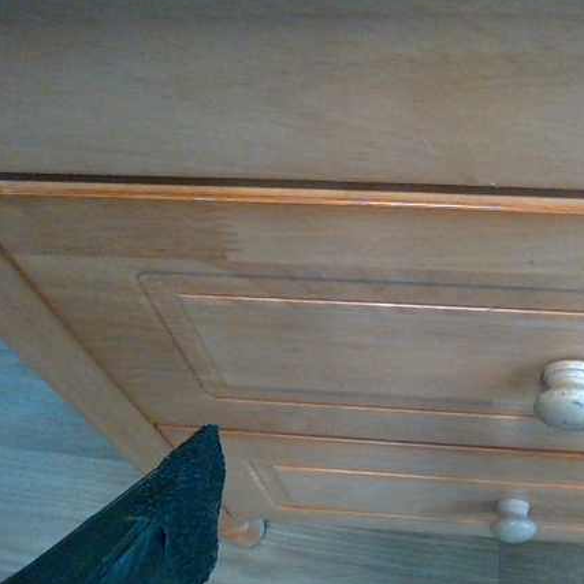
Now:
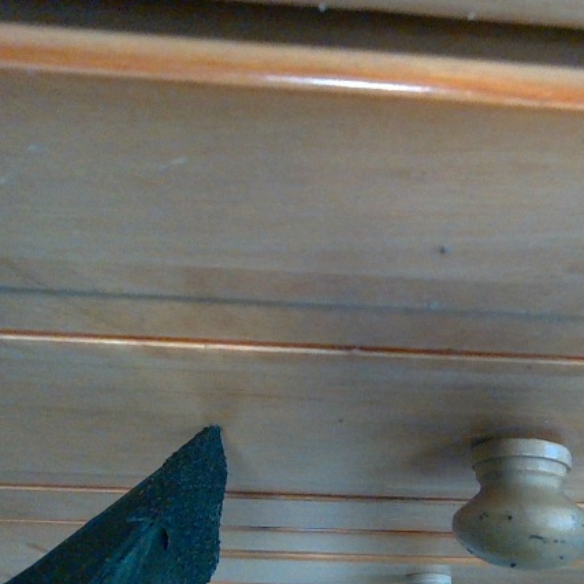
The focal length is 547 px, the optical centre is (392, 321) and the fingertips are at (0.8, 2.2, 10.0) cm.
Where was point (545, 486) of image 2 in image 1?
[582, 383]
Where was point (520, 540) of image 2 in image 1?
[569, 404]
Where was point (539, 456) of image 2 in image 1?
[578, 368]
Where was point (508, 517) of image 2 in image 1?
[562, 394]
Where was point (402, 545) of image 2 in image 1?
[494, 464]
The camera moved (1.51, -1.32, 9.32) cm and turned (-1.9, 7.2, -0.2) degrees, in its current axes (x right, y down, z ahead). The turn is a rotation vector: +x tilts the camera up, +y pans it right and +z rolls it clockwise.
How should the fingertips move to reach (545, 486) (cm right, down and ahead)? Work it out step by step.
In image 1: (582, 383)
Lens distortion: small
With the camera's turn undone = (582, 383) rotated by (1.9, -7.2, 0.2) degrees = (507, 363)
Shift in y = 363 - 486 = -123 px
Pixels from centre = 363 - 321 = 42 px
Depth = (focal length × move down - pixels from centre × move ahead) / shift = (547 × (-1.32) - 42 × 9.32) / (-123) = (-722.04 - 391.44) / (-123) = -1113.48 / (-123) = 9.1 cm
Right of the camera = (x - centre x) × depth / focal length = (545 - 392) × 9.1 / 547 = 2.5 cm
Down from the camera = (y - centre y) × depth / focal length = (486 - 321) × 9.1 / 547 = 2.7 cm
Offset = (right, down, depth) - fingertips = (2.5, 2.7, 9.1) - (0.8, 2.2, 10.0) = (1.7, 0.5, -0.9) cm
Between the fingers? yes
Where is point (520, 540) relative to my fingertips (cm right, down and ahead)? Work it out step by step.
In image 1: (569, 404)
Lens distortion: small
With the camera's turn undone = (569, 404) rotated by (1.9, -7.2, 0.2) degrees = (495, 384)
Shift in y = 384 - 540 = -156 px
Pixels from centre = 384 - 321 = 63 px
Depth = (focal length × move down - pixels from centre × move ahead) / shift = (547 × (-1.32) - 63 × 9.32) / (-156) = (-722.04 - 587.16) / (-156) = -1309.2 / (-156) = 8.4 cm
Right of the camera = (x - centre x) × depth / focal length = (520 - 392) × 8.4 / 547 = 2.0 cm
Down from the camera = (y - centre y) × depth / focal length = (540 - 321) × 8.4 / 547 = 3.4 cm
Offset = (right, down, depth) - fingertips = (2.0, 3.4, 8.4) - (0.8, 2.2, 10.0) = (1.2, 1.2, -1.6) cm
Between the fingers? yes
